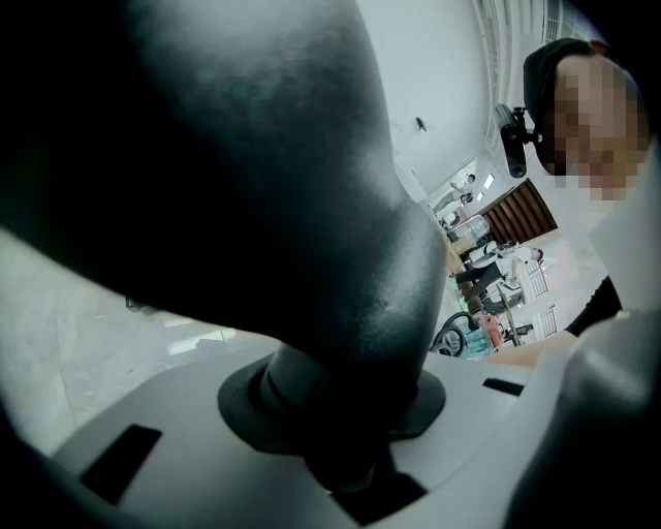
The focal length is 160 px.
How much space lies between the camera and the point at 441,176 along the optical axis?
3318mm

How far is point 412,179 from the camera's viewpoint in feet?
7.135

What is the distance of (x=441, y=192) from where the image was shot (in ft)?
13.543

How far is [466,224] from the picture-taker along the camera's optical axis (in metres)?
3.298

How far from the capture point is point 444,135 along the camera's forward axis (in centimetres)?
192.2

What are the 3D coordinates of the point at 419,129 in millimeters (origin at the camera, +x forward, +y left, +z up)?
(1705, -1324, 1966)

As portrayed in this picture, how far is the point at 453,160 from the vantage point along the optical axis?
277.5cm

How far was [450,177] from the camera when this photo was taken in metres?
3.544

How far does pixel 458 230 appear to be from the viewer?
11.339 feet

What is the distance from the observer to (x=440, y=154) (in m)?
2.413

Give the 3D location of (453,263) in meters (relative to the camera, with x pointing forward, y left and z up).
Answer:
(2.898, -2.702, -0.040)
